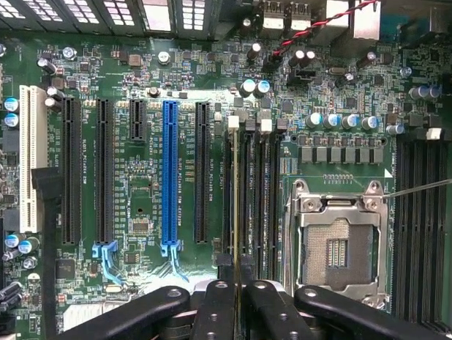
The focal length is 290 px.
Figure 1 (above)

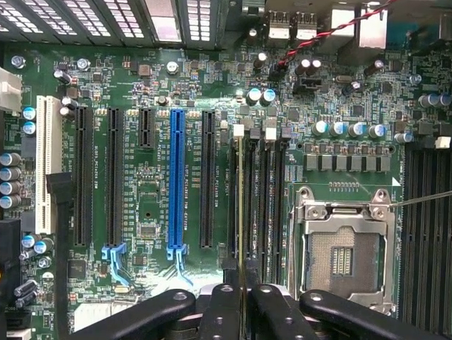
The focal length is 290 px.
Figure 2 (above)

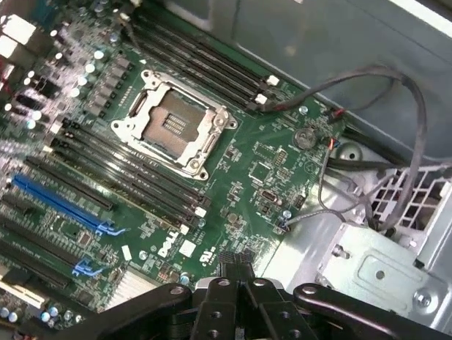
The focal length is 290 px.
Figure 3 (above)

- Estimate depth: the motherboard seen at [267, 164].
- ~27.8 cm
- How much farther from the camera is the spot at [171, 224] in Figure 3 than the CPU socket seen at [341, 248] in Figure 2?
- 6.8 cm
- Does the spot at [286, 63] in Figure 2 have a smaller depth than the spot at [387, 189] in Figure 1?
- Yes
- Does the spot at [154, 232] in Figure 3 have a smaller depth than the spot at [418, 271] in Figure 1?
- No
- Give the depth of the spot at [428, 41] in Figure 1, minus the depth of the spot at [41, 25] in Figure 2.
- 3.2 cm
